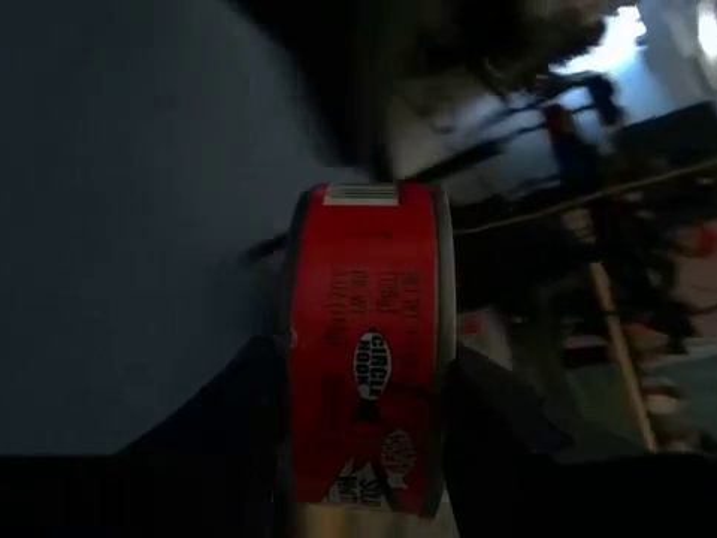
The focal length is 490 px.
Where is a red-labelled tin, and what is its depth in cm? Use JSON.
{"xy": [372, 245], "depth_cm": 9.5}
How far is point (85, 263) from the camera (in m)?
0.249
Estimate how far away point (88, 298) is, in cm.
24.4
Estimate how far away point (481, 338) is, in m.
0.357
